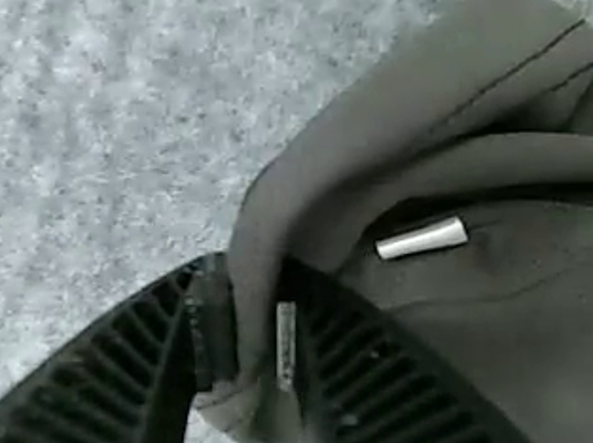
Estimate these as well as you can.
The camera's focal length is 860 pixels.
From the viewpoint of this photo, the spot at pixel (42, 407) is 4 inches away.
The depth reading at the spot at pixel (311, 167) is 5 inches.
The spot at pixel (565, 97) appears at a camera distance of 5 inches.
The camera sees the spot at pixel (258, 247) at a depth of 5 inches.
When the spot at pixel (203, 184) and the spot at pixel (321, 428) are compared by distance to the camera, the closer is the spot at pixel (321, 428).
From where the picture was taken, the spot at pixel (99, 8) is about 6 inches away.
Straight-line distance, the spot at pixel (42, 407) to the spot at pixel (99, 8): 3 inches.
